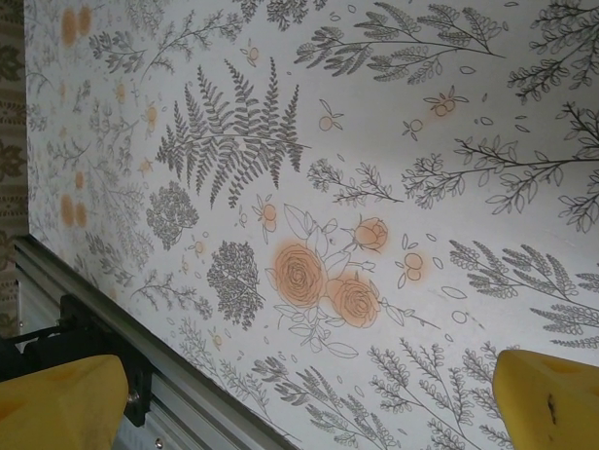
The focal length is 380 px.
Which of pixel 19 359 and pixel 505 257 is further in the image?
pixel 19 359

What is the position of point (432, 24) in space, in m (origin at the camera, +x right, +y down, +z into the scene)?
(0.059, -0.089, 0.167)

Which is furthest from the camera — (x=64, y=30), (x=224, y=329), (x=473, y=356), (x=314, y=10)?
(x=64, y=30)

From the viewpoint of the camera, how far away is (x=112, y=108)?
362 millimetres

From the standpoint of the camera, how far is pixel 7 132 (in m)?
0.571

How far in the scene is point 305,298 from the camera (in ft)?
0.751

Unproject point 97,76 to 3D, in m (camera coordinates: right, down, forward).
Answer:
(-0.200, -0.147, 0.375)

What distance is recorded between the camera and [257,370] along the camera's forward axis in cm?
26.3

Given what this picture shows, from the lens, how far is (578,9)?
0.440ft

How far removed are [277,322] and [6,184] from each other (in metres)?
0.567

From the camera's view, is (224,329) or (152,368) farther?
(152,368)

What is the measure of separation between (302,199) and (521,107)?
0.119 m

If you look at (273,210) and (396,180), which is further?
(273,210)

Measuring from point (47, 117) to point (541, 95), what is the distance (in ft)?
1.739

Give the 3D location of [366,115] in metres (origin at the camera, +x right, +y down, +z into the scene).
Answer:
(0.034, -0.056, 0.192)

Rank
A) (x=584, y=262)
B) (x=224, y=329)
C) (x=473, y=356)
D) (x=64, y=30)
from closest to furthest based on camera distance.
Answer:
(x=584, y=262) < (x=473, y=356) < (x=224, y=329) < (x=64, y=30)

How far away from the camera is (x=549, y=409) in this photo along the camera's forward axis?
73 mm

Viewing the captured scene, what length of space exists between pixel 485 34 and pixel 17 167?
67.4cm

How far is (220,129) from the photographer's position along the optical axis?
265mm

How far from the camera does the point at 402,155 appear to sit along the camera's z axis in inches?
7.16

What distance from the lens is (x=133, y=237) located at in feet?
1.173

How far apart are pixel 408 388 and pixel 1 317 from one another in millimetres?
696

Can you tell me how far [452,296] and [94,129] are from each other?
37.9cm
